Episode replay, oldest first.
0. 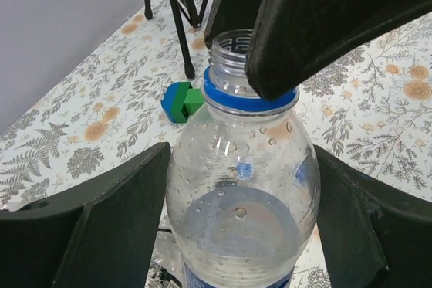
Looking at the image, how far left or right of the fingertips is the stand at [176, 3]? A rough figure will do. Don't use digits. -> left: eleven centimetres
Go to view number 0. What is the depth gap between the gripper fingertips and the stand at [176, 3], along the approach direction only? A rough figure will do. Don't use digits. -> thirty-eight centimetres
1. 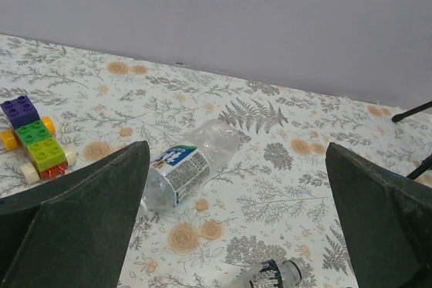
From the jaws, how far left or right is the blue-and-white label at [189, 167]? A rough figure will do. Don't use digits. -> left: seven centimetres
